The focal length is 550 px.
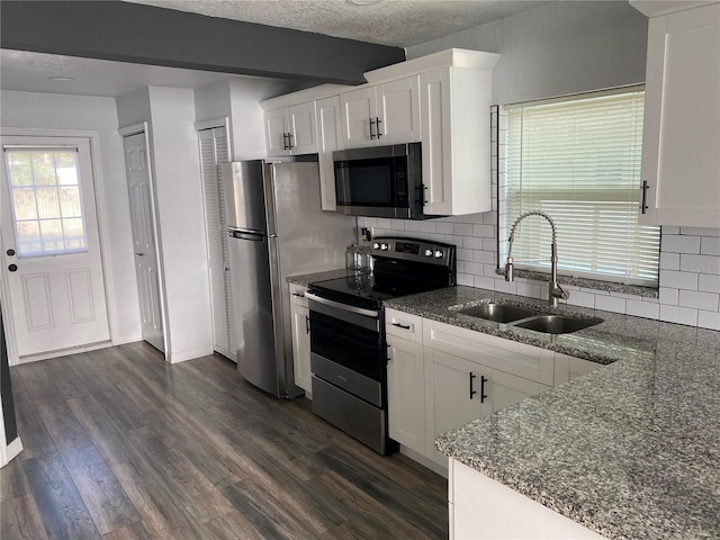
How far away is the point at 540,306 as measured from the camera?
283 cm

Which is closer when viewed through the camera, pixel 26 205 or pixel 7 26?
pixel 7 26

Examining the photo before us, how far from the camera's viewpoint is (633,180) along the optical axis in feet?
8.45

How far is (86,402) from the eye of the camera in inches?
161

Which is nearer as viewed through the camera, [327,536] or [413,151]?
[327,536]

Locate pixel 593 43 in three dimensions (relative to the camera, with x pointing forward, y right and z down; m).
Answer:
(2.58, 1.09, -1.05)

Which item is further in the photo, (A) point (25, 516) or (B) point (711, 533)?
(A) point (25, 516)

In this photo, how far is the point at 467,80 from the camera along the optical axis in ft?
9.55

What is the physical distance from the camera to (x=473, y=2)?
2.63 metres

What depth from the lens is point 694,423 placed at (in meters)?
1.47

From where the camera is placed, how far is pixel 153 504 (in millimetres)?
2770

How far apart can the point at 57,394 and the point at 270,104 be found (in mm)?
2768

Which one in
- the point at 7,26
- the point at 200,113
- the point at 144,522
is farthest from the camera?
the point at 200,113

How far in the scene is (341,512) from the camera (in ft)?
8.63

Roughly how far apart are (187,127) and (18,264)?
195 centimetres

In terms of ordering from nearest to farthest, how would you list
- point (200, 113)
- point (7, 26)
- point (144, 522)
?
1. point (7, 26)
2. point (144, 522)
3. point (200, 113)

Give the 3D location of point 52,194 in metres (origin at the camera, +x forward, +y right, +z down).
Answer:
(5.05, -2.81, -0.69)

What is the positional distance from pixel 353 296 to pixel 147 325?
3.07 m

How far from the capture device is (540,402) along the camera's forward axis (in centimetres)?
164

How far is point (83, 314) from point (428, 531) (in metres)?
4.17

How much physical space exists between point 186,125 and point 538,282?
331cm

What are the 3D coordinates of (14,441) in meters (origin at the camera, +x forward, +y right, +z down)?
(3.31, -2.07, 1.03)

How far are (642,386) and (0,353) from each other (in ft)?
10.9
